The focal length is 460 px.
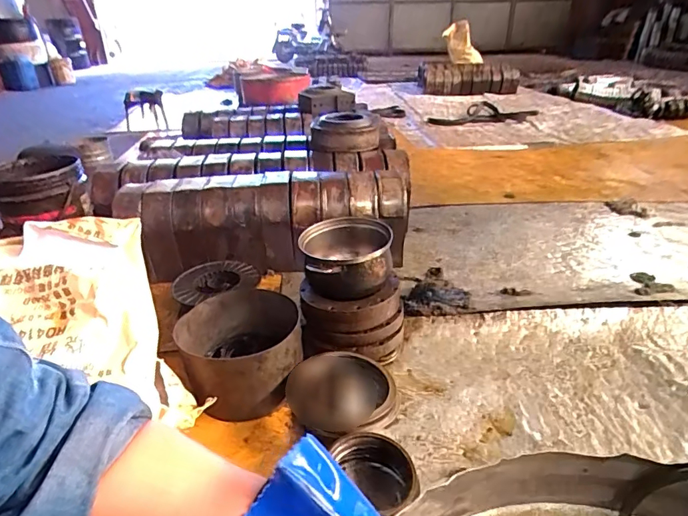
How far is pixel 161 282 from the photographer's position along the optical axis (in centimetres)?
138.6

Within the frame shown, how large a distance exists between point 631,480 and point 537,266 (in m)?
1.131

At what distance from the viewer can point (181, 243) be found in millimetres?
1412

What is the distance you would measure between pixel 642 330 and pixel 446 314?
503mm

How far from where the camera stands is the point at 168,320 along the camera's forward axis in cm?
131.4

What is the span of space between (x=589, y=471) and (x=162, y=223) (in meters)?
1.303

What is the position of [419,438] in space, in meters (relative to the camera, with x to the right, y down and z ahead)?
(0.144, 0.344, 0.866)

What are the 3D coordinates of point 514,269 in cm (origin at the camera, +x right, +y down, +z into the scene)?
(54.5, 3.7, 145.5)

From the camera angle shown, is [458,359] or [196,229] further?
[196,229]

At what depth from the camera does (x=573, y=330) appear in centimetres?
114.2

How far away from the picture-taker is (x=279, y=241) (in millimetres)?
1381

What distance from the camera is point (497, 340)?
1.107 meters

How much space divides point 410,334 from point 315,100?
1.889 metres

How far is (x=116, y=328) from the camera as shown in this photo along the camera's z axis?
849 millimetres

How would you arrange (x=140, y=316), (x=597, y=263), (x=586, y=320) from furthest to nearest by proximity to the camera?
(x=597, y=263), (x=586, y=320), (x=140, y=316)

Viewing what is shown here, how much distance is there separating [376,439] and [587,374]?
1.862 feet

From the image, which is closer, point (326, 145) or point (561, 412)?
point (561, 412)

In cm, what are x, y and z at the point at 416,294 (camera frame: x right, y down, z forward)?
(19.6, 9.8, 123.3)

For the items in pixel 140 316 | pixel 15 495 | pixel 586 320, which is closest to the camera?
pixel 15 495

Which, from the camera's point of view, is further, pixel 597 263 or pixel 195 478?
pixel 597 263

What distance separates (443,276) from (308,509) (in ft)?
3.821

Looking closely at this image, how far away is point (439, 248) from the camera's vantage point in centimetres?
157.8

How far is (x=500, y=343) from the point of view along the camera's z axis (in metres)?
1.098
